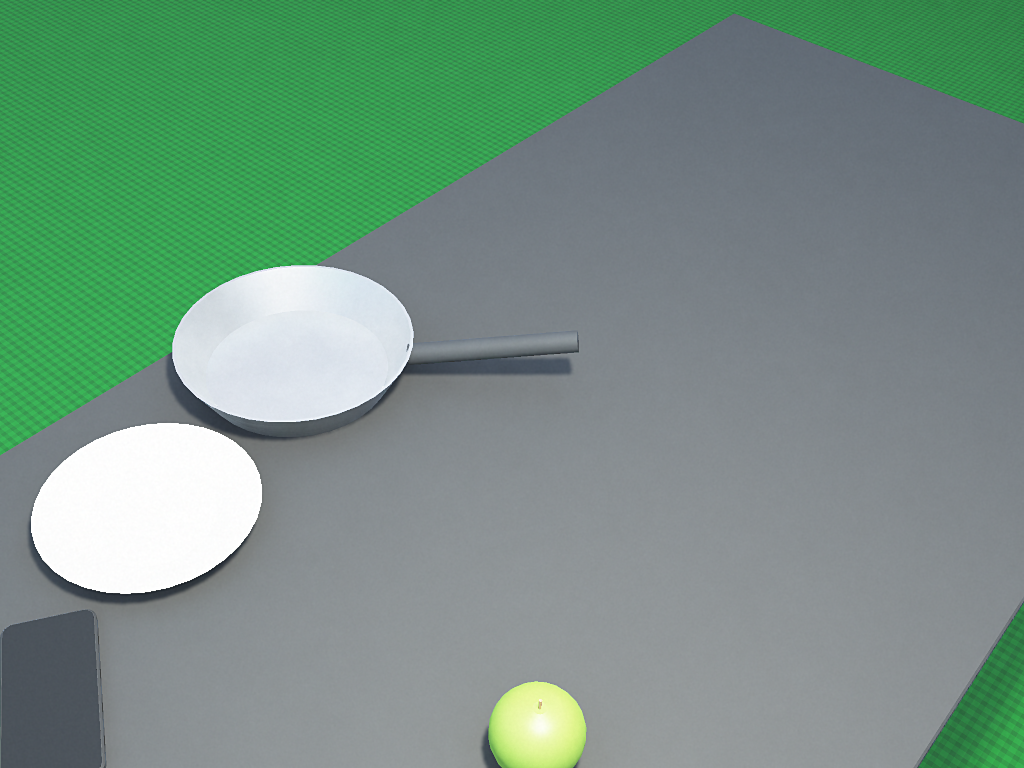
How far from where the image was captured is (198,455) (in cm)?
109.9

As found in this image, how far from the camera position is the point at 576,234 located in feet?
4.59

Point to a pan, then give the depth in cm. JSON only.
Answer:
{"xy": [314, 348], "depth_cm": 122.7}

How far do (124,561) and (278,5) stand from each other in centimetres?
303.0

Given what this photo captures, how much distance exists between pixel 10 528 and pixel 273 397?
0.27 meters

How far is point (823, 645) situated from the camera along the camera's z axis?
0.99 metres

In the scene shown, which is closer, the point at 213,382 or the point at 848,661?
the point at 848,661

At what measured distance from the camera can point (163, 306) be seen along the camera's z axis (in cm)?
260.3

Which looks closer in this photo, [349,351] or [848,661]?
[848,661]

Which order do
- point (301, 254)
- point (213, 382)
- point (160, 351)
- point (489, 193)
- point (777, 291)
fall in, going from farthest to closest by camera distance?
point (301, 254) → point (160, 351) → point (489, 193) → point (777, 291) → point (213, 382)

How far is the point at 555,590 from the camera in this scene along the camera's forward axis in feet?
3.33

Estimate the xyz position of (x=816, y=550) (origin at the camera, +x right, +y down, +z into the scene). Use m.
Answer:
(0.277, 0.152, 1.061)

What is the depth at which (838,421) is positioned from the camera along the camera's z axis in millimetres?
1184

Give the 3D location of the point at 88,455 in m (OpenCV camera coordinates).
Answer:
(-0.393, 0.066, 1.082)

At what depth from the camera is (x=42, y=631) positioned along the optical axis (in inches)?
37.60

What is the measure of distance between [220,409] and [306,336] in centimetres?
17.0

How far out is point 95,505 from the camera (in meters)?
1.06

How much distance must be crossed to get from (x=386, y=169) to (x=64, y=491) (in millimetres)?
2092
